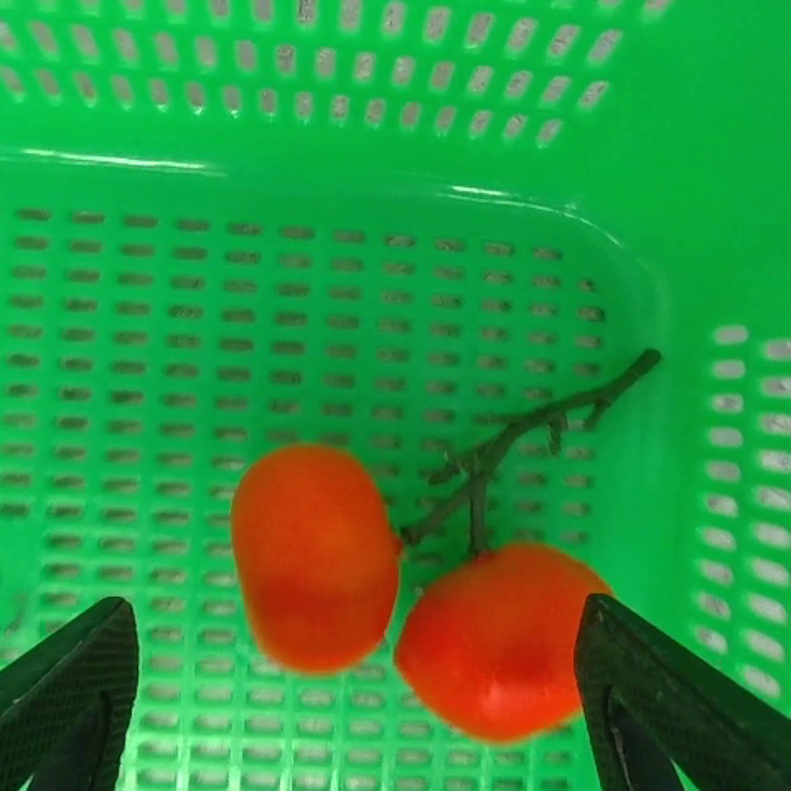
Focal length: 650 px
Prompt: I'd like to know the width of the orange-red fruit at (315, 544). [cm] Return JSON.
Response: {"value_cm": 2.9}

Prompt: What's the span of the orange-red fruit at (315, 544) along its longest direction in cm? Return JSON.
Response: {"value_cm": 4.1}

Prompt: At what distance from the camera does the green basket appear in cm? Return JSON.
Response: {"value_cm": 14.4}

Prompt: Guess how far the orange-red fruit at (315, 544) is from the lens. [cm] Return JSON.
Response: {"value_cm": 11.2}

